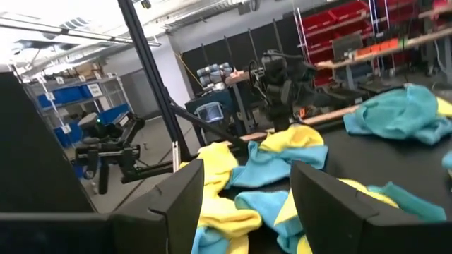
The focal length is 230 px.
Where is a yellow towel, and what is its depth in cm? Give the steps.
Pixel: (300, 136)
Edges: (261, 142), (317, 133)
Span in pixels = √((317 − 261)² + (142 − 133)²) = 57 px
Actual span ≈ 15.9 cm
Depth = focal length × actual span ÷ span in pixels = 230 × 15.9 ÷ 57 = 64.2 cm
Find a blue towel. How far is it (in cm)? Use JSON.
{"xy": [265, 169], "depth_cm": 62.5}
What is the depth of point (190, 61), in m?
4.616
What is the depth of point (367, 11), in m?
3.616
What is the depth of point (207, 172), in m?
0.625
